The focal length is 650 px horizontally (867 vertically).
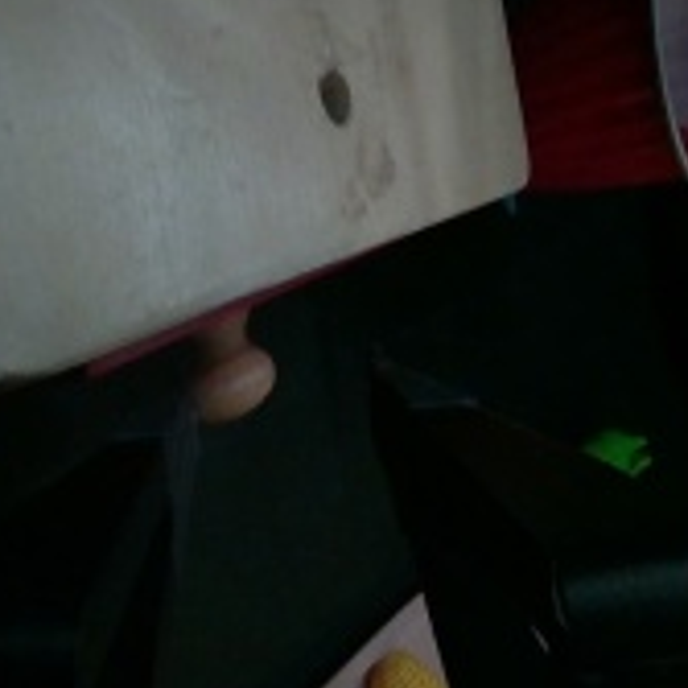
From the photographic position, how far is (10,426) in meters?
0.163

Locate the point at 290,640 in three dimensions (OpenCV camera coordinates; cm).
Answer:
(-1.9, 7.6, 22.4)

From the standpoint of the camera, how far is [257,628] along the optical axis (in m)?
0.215

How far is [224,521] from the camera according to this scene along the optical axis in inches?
8.21

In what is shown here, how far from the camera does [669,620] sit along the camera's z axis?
0.077 metres

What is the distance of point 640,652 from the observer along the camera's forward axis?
0.251 ft

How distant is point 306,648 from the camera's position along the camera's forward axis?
23.0 centimetres

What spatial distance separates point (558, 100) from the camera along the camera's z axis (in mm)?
273

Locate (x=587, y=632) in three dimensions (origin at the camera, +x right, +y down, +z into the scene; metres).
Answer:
(0.027, 0.024, 0.075)

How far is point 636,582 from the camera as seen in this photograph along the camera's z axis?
0.077 meters

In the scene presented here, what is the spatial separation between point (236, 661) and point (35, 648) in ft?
0.493

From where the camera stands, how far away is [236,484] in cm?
21.3

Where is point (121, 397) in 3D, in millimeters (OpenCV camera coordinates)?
(-66, 12, 186)
